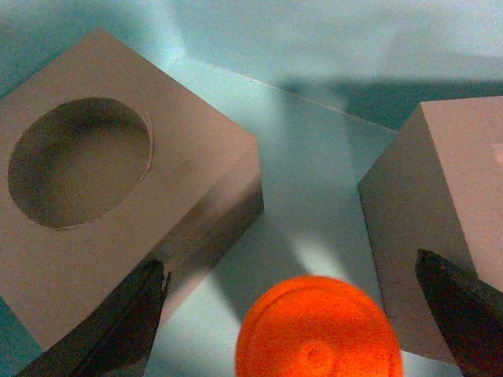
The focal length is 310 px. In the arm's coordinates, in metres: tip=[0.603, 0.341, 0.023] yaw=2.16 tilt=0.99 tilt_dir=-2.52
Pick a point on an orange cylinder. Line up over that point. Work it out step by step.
Orange cylinder: at (318, 334)
Going straight down, the gripper lands at: (276, 262)
Gap right in the image ≈ 0.011 m
Gap up in the image ≈ -0.022 m
Image right, in the arm's axes = (cos(yaw), sin(yaw)) = (cos(2.16), sin(2.16)) = (-0.556, 0.831)
Image up, in the arm's axes = (-sin(yaw), cos(yaw)) = (-0.831, -0.556)
Move = gap right × image right + gap up × image up = 0.011 × (-0.556, 0.831) + (-0.022) × (-0.831, -0.556) = (0.012, 0.021) m
Target = tip + move = (0.603, 0.341) + (0.012, 0.021) = (0.615, 0.362) m
Length of the move = √(0.012² + 0.021²) = 0.024 m
Lined up before moving (within 0.02 m)? 0.024 ≥ 0.02, so no
